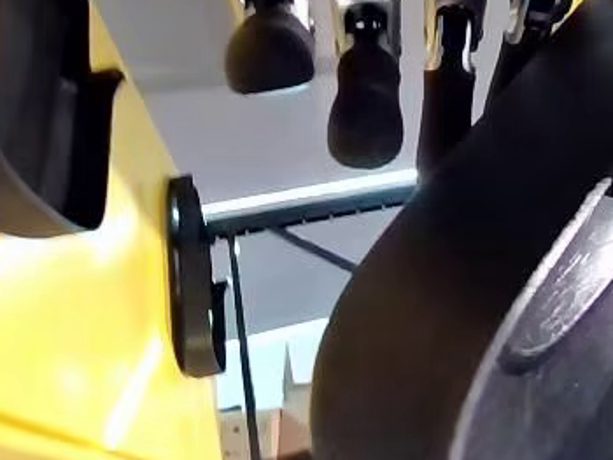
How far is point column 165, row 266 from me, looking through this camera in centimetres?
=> 69.2 cm.
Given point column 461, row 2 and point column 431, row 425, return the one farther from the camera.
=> Point column 461, row 2.
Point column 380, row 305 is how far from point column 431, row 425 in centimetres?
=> 2.1 cm.
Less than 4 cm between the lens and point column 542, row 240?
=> No.
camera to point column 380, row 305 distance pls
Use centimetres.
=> 9.1 cm.
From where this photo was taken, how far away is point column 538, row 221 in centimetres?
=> 7.5 cm.
